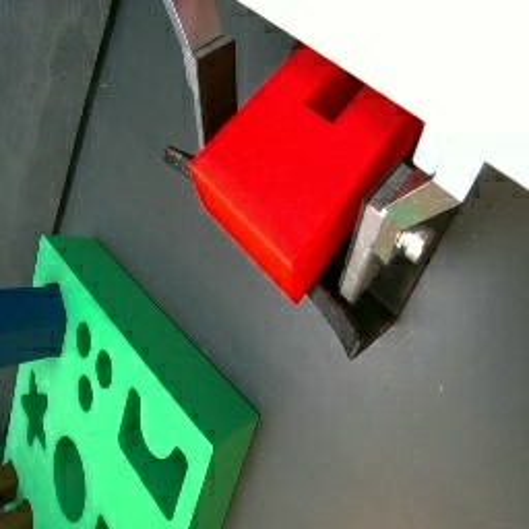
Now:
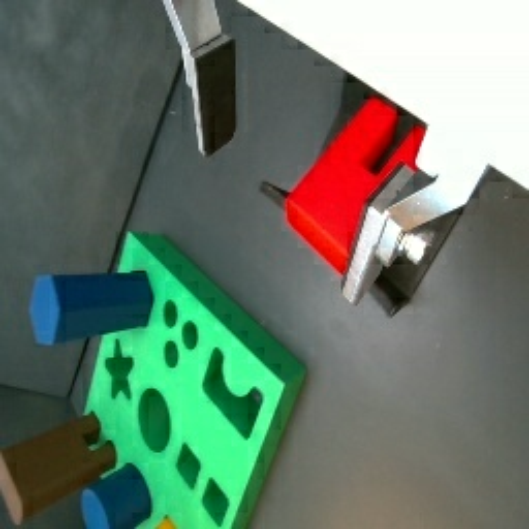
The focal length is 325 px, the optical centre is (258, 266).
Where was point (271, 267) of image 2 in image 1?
[214, 274]
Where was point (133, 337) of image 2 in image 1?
[47, 369]
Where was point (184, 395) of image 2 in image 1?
[100, 450]
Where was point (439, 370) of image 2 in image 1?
[444, 428]
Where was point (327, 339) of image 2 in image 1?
[284, 375]
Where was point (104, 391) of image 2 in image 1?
[20, 436]
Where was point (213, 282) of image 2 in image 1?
[149, 295]
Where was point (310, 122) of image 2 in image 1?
[259, 73]
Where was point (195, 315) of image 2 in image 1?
[110, 342]
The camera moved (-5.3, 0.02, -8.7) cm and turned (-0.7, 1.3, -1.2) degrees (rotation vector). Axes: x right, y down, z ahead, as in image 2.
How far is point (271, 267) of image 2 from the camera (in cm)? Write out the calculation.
In image 1: (214, 274)
Lens distortion: small
With the camera's turn undone = (214, 274) rotated by (0.7, -1.3, 1.2) degrees = (206, 269)
Disparity in x = 206 - 271 = -65 px
Pixels from centre = 206 - 258 = -52 px
Depth = (focal length * move right - pixels from centre * move ahead) / disparity = (325 * (-5.3) - (-52) * (-8.7)) / (-65) = (-1722.5 - 452.4) / (-65) = -2174.9 / (-65) = 33.5 cm
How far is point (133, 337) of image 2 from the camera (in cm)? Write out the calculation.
In image 1: (47, 369)
Lens distortion: small, but non-square pixels can throw off triangulation
Depth by eye: about 36.9 cm
